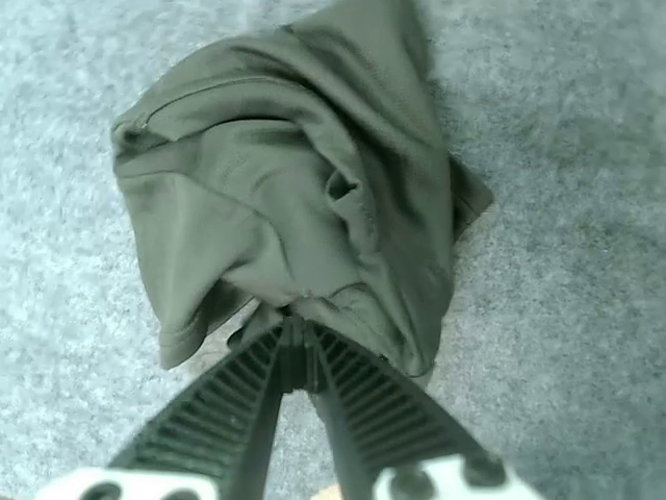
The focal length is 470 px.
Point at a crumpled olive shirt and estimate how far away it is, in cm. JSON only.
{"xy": [290, 198], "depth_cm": 19.5}
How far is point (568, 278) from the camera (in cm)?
24.1
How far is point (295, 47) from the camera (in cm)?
20.2
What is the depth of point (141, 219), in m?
0.244
